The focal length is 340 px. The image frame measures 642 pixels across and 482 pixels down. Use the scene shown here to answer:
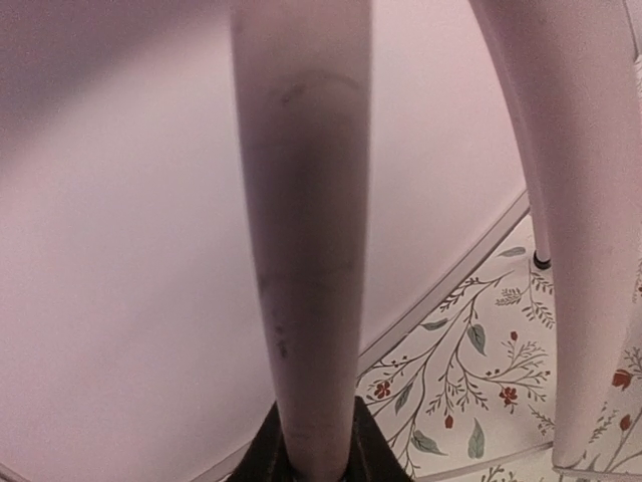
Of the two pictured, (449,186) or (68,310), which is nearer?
(68,310)

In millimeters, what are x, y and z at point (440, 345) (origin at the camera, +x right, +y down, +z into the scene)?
(108, 96, 277)

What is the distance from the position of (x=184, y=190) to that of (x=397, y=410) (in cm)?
24.0

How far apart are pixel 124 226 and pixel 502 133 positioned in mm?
372

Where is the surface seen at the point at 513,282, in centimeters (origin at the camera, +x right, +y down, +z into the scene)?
(18.0, 4.2, 27.8)

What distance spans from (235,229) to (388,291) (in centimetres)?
16.0

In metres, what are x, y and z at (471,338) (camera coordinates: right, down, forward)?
(0.132, 0.088, 0.264)

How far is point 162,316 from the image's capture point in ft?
0.820

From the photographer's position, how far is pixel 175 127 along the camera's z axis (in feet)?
0.708

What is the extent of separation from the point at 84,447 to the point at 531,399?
41.3 cm

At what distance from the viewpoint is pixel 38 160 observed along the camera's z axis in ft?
0.598

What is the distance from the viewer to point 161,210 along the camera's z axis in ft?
0.749

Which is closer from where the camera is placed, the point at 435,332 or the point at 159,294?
the point at 159,294

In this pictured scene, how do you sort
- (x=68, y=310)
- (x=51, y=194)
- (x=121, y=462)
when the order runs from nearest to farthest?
(x=51, y=194)
(x=68, y=310)
(x=121, y=462)

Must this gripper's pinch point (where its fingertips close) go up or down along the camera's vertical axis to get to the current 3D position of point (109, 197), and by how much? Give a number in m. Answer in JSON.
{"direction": "up", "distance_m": 0.080}

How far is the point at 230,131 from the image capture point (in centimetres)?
23.1

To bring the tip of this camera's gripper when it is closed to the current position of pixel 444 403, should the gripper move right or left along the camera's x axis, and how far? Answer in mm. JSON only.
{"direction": "right", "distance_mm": 100}

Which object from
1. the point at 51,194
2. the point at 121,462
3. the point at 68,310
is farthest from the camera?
the point at 121,462

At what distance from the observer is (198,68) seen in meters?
0.209

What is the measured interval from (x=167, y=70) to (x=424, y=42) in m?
0.218

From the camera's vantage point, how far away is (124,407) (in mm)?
258

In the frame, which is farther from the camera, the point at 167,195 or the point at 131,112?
the point at 167,195

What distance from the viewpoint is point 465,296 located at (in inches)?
11.84

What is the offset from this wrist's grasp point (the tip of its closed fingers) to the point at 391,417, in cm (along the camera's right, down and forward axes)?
(6.1, 9.7, 15.7)

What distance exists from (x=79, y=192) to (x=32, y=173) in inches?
1.64

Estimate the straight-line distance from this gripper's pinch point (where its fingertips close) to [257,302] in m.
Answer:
0.188

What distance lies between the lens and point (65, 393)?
232 mm
